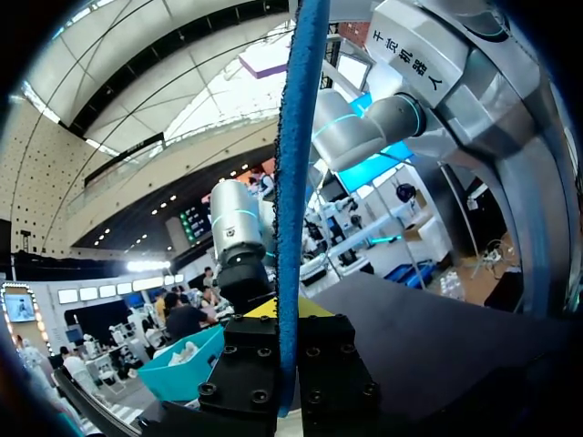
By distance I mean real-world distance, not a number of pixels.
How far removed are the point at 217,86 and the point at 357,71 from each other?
12.137ft

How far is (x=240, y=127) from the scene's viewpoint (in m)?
5.57

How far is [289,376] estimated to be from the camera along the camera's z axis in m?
0.07

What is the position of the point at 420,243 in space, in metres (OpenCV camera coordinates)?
(1.397, 0.218, 1.712)

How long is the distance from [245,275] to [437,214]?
75.68 inches

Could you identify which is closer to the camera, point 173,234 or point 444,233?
point 444,233

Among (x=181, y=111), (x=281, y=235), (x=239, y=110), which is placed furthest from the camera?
(x=239, y=110)

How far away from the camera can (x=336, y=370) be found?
5.5 centimetres

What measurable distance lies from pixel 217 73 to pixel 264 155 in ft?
11.15

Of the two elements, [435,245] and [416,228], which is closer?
[435,245]

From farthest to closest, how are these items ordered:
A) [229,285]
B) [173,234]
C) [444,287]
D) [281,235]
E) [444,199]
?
[173,234], [444,199], [444,287], [229,285], [281,235]

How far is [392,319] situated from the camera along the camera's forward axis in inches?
15.43

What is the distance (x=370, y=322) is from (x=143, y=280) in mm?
7035

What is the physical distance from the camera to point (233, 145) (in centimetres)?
560.3

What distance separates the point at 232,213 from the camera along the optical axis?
35.4cm

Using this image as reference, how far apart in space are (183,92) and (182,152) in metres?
2.16

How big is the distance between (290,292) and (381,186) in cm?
418.8

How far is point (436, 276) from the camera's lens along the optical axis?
1550 millimetres

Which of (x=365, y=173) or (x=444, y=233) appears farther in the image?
(x=444, y=233)

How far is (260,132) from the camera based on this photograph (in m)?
5.75

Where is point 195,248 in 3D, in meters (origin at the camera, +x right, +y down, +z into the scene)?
(-3.417, 0.905, 6.375)

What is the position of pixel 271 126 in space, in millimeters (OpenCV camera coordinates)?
(-611, -3194, 5758)

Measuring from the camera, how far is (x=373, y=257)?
3.84 meters
